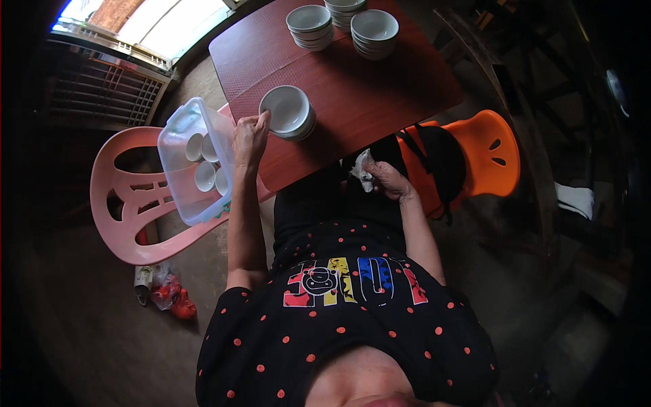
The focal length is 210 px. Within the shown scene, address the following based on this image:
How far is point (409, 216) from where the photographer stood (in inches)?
17.04

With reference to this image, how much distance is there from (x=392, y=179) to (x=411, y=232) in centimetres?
12.2

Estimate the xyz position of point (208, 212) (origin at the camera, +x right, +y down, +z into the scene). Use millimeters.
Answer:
(-302, 35, 496)

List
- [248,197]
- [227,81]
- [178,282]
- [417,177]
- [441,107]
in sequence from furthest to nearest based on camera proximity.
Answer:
[178,282], [417,177], [227,81], [441,107], [248,197]

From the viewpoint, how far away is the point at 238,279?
32.7 centimetres

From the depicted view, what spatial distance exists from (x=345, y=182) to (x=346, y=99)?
201 millimetres

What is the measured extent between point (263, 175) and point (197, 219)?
22.9 cm

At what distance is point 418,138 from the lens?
66.5 cm

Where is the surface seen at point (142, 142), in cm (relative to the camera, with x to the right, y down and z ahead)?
(-63.2, -19.9, 50.7)

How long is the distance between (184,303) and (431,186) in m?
1.72

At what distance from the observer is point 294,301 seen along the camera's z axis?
24.5 cm

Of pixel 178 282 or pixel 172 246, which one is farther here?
pixel 178 282

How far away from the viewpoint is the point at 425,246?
40.1 centimetres

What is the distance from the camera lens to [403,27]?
383 millimetres

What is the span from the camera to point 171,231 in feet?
3.87

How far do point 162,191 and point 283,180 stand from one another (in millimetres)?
441

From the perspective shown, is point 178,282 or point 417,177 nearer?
point 417,177

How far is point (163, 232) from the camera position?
3.846 feet

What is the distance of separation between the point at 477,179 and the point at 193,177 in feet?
3.20

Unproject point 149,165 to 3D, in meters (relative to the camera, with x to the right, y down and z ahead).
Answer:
(-1.220, -0.242, 1.090)

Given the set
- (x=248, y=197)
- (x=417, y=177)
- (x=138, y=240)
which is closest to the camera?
(x=248, y=197)

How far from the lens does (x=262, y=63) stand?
0.47m

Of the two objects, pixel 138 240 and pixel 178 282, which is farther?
pixel 178 282
